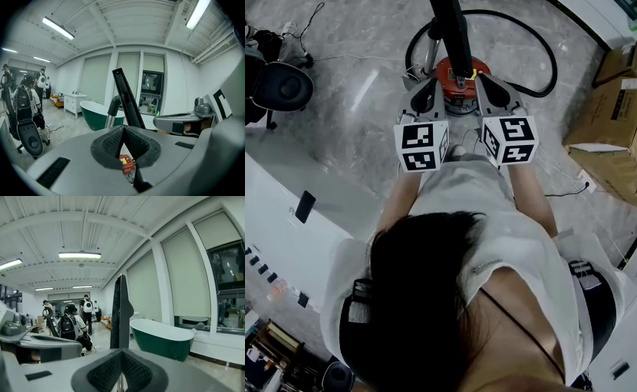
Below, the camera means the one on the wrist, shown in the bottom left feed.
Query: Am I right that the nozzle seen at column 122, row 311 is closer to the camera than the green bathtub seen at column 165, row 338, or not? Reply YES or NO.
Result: YES.
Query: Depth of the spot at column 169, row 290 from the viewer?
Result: 5.3 feet.
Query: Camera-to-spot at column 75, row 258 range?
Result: 8.2 feet.
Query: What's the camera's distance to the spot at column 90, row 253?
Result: 6.6 feet.
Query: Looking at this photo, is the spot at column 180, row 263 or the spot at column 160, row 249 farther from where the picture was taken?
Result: The spot at column 160, row 249.
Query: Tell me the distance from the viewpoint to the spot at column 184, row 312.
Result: 4.4 feet.
